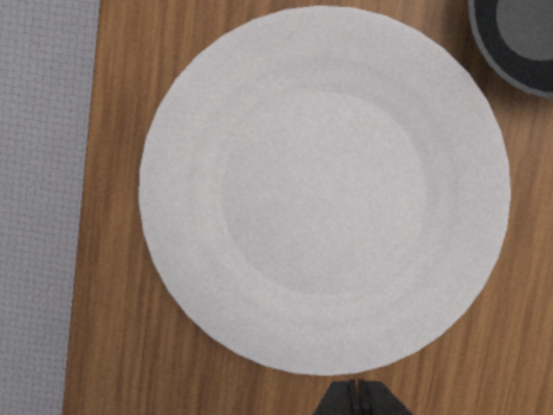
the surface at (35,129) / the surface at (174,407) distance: 0.761 metres
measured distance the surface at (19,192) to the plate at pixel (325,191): 0.830 metres
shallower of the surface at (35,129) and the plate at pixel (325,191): the plate at pixel (325,191)
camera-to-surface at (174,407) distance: 0.383 metres
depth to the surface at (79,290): 0.378 metres
